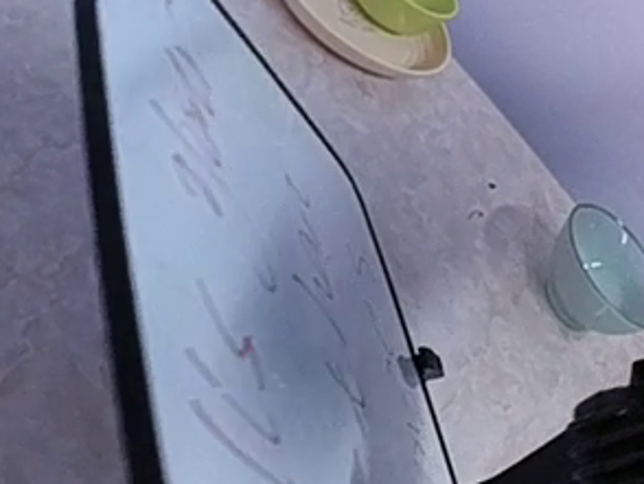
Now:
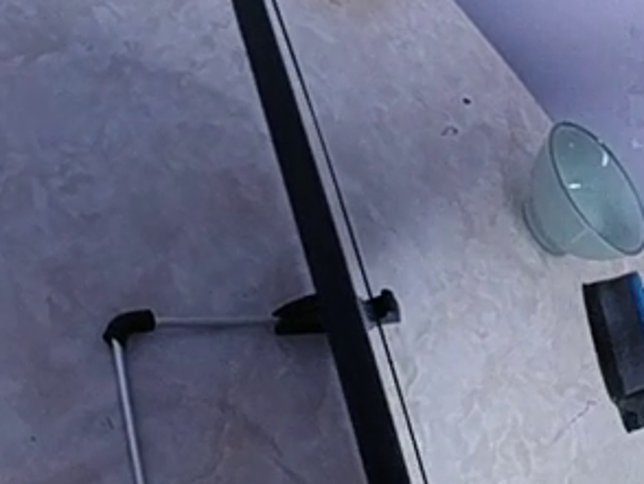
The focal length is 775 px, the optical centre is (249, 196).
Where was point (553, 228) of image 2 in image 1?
[573, 306]
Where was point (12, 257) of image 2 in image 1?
[68, 329]
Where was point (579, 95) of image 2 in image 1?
[601, 177]
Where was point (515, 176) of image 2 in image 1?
[538, 256]
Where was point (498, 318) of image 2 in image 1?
[520, 391]
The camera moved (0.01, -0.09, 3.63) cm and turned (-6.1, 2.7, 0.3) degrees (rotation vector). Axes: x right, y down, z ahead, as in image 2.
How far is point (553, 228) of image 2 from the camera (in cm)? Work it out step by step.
Same point in image 1: (573, 306)
Lens distortion: too large to triangulate
Depth by eye ~ 56.0 cm
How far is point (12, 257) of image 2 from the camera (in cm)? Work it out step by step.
Same point in image 1: (68, 329)
Lens distortion: too large to triangulate
Depth by eye ~ 34.7 cm
